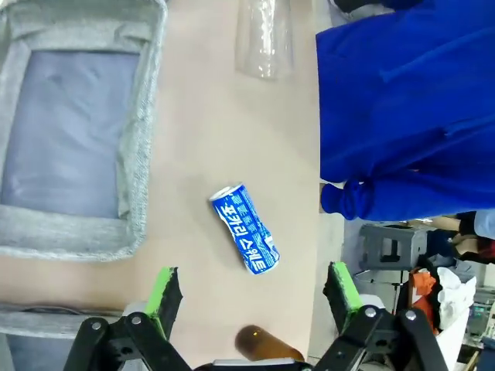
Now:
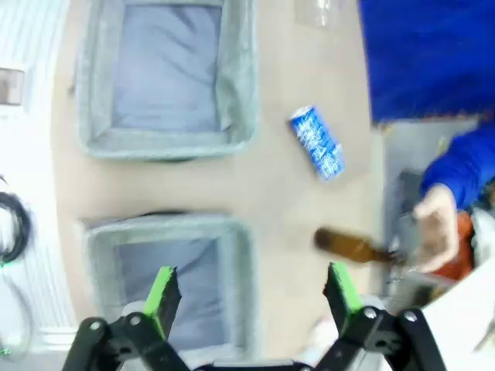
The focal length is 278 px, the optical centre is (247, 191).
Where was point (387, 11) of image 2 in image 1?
[350, 61]
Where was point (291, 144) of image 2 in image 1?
[214, 229]
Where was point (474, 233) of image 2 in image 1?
[440, 288]
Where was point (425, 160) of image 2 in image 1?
hidden
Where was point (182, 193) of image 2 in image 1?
[78, 286]
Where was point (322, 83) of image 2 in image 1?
[261, 151]
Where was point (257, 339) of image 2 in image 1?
out of view
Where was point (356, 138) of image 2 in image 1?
[300, 217]
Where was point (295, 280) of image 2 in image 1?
out of view
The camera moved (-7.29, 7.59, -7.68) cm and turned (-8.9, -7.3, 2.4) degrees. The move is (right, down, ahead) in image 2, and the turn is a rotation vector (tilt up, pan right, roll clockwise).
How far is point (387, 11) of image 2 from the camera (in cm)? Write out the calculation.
In image 1: (350, 61)
Lens distortion: too large to triangulate
Depth by eye ≈ 47.4 cm
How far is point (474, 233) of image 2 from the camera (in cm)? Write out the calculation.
In image 1: (440, 288)
Lens distortion: too large to triangulate
Depth by eye ≈ 124.2 cm
